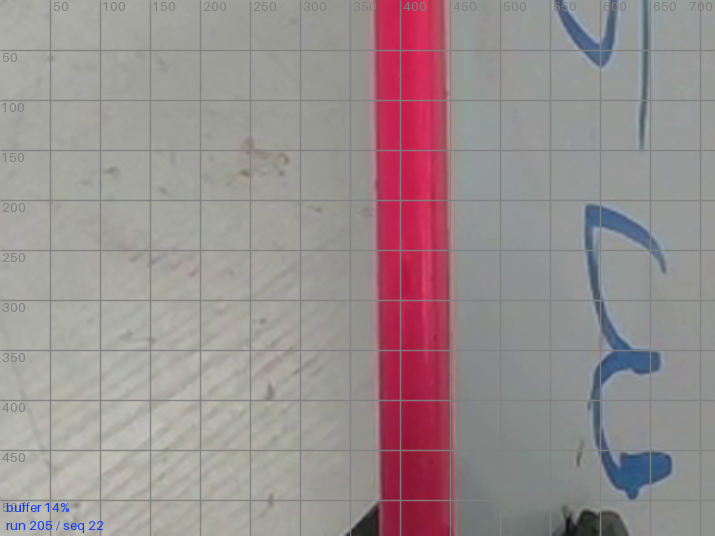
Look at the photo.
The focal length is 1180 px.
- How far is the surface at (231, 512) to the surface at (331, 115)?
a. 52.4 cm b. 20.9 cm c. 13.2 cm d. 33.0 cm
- c. 13.2 cm
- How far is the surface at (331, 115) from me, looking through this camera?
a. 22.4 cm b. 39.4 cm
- b. 39.4 cm
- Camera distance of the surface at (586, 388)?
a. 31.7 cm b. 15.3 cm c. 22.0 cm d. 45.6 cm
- b. 15.3 cm
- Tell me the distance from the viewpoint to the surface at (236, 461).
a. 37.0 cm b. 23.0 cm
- a. 37.0 cm
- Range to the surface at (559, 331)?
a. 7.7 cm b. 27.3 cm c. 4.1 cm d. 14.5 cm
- d. 14.5 cm
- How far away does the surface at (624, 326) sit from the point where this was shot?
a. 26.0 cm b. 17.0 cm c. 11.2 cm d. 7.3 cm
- b. 17.0 cm
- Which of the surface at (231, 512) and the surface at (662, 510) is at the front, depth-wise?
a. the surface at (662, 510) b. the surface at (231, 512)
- a. the surface at (662, 510)
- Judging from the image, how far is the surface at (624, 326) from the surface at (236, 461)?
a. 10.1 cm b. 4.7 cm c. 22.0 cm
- c. 22.0 cm
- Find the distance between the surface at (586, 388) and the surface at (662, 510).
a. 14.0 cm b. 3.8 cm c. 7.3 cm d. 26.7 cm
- b. 3.8 cm
